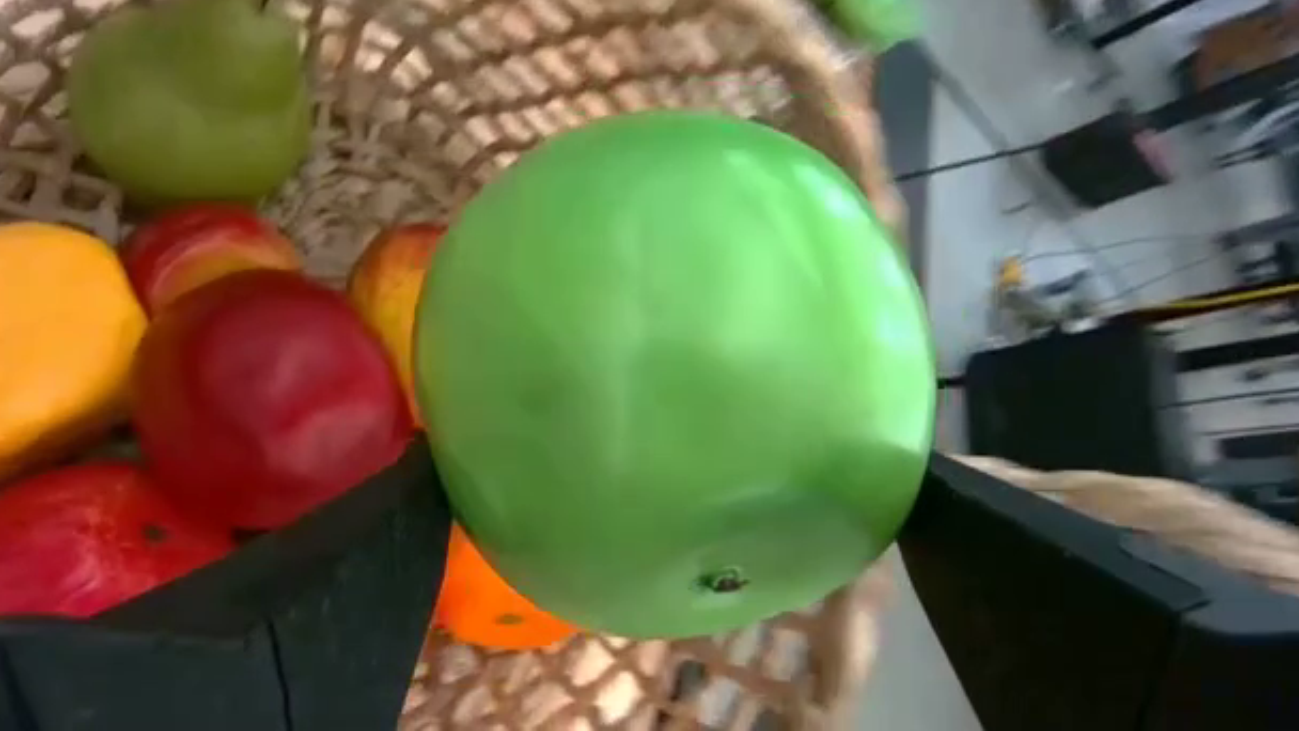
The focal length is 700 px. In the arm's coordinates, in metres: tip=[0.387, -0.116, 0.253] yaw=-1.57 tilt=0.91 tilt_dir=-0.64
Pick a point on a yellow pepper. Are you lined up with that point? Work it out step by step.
Yellow pepper: at (22, 347)
Where the gripper would land if lowered straight down: (681, 470)
Gap right in the picture ≈ -0.095 m
Gap up in the picture ≈ 0.045 m
Picture right, in the arm's axes = (cos(yaw), sin(yaw)) = (cos(-1.57), sin(-1.57)) = (0.001, -1.000)
Picture up, in the arm's axes = (-sin(yaw), cos(yaw)) = (1.000, 0.001)
Move = gap right × picture right + gap up × picture up = -0.095 × (0.001, -1.000) + 0.045 × (1.000, 0.001) = (0.045, 0.095) m
Goal = tip + move = (0.387, -0.116) + (0.045, 0.095) = (0.432, -0.021) m
Length of the move = √(0.045² + 0.095²) = 0.105 m
Lined up (within 0.02 m)? 0.105 ≥ 0.02, so no
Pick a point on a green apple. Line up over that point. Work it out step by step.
Green apple: at (674, 368)
Where the gripper would land if lowered straight down: (681, 470)
Gap right in the picture ≈ -0.024 m
Gap up in the picture ≈ 0.006 m
Picture right, in the arm's axes = (cos(yaw), sin(yaw)) = (cos(-1.57), sin(-1.57)) = (0.001, -1.000)
Picture up, in the arm's axes = (-sin(yaw), cos(yaw)) = (1.000, 0.001)
Move = gap right × picture right + gap up × picture up = -0.024 × (0.001, -1.000) + 0.006 × (1.000, 0.001) = (0.006, 0.024) m
Goal = tip + move = (0.387, -0.116) + (0.006, 0.024) = (0.393, -0.092) m
Length of the move = √(0.006² + 0.024²) = 0.025 m
Already lined up (within 0.02 m)? 0.025 ≥ 0.02, so no
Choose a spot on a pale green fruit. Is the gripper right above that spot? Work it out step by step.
Pale green fruit: at (189, 95)
Where the gripper would land if lowered straight down: (681, 470)
Gap right in the picture ≈ -0.071 m
Gap up in the picture ≈ 0.143 m
Picture right, in the arm's axes = (cos(yaw), sin(yaw)) = (cos(-1.57), sin(-1.57)) = (0.001, -1.000)
Picture up, in the arm's axes = (-sin(yaw), cos(yaw)) = (1.000, 0.001)
Move = gap right × picture right + gap up × picture up = -0.071 × (0.001, -1.000) + 0.143 × (1.000, 0.001) = (0.143, 0.071) m
Goal = tip + move = (0.387, -0.116) + (0.143, 0.071) = (0.530, -0.045) m
Length of the move = √(0.143² + 0.071²) = 0.160 m
Lined up (within 0.02 m)? 0.160 ≥ 0.02, so no
